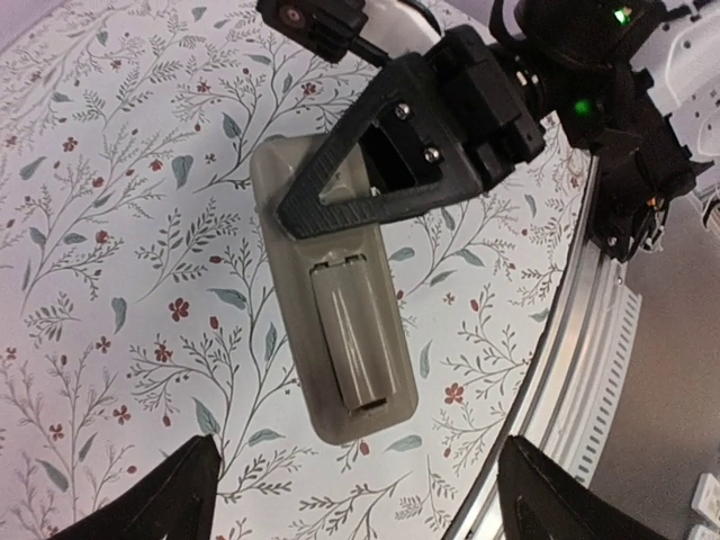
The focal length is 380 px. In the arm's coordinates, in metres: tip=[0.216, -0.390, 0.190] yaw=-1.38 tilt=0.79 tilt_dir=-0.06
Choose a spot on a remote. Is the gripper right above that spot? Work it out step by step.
Remote: at (343, 338)
Spot straight below the gripper: (322, 436)
Gap right in the picture ≈ 0.006 m
Gap up in the picture ≈ 0.040 m
Picture right, in the arm's axes = (cos(yaw), sin(yaw)) = (cos(-1.38), sin(-1.38)) = (0.190, -0.982)
Picture up, in the arm's axes = (-sin(yaw), cos(yaw)) = (0.982, 0.190)
Move = gap right · picture right + gap up · picture up = 0.006 · (0.190, -0.982) + 0.040 · (0.982, 0.190) = (0.040, 0.002) m
Target = tip + move = (0.216, -0.390) + (0.040, 0.002) = (0.256, -0.388) m
Distance to move = √(0.040² + 0.002²) = 0.040 m
Lined up (within 0.02 m)? 0.040 ≥ 0.02, so no
